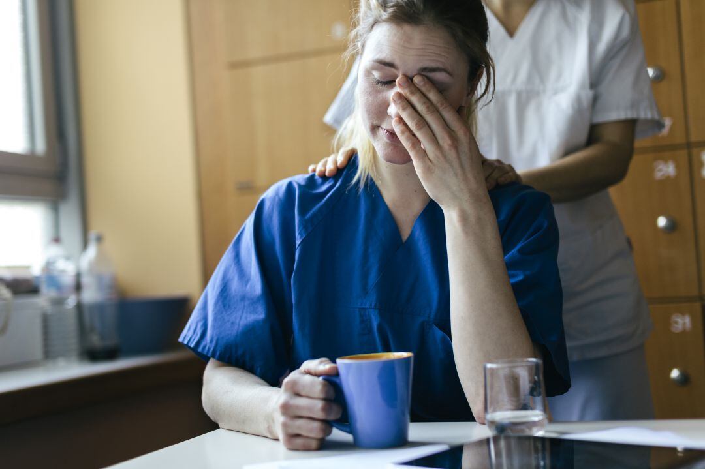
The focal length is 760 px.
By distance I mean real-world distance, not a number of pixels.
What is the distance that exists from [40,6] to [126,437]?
4.91 ft

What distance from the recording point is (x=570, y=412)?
1426 millimetres

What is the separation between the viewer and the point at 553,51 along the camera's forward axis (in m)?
1.51

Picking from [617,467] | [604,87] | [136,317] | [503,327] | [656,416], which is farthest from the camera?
[136,317]

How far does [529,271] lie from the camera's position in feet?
3.37

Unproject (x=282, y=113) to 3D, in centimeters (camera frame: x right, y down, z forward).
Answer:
(-23, -39, 245)

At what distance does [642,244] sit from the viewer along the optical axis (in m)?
2.06

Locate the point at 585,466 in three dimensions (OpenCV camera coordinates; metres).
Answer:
(0.21, 0.21, 0.67)

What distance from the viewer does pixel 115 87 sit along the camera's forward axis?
266 centimetres

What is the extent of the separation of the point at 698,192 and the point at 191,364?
1.53 m

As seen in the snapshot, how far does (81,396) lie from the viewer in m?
1.92

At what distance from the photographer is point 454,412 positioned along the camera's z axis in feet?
3.47

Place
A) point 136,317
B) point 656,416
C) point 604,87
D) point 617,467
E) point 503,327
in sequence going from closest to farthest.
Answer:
point 617,467
point 503,327
point 604,87
point 656,416
point 136,317

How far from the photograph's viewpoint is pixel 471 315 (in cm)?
96

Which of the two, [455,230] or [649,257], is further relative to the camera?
[649,257]

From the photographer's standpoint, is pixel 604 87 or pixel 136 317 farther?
pixel 136 317

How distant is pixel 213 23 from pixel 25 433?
142 centimetres

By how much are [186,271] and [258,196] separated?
1.20 ft

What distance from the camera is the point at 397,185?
1.19 metres

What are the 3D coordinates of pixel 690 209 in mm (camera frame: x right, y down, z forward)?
(897, -66, 2012)

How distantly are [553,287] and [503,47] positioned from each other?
0.68 m

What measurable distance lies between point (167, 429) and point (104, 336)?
0.34 metres
